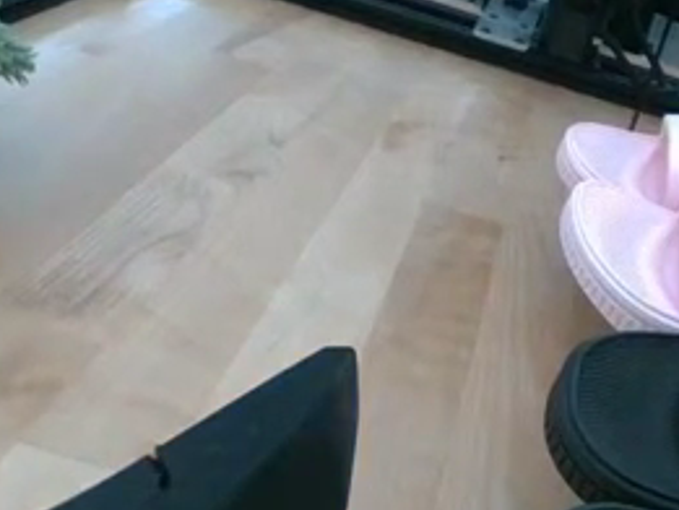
Along the camera's viewing axis, the point at [188, 266] is four hundred five millimetres out.
Along the camera's viewing axis, the point at [308, 79] is six hundred twenty-two millimetres out.
Along the camera's viewing axis, the point at [669, 349] is two hundred ninety-one millimetres out.
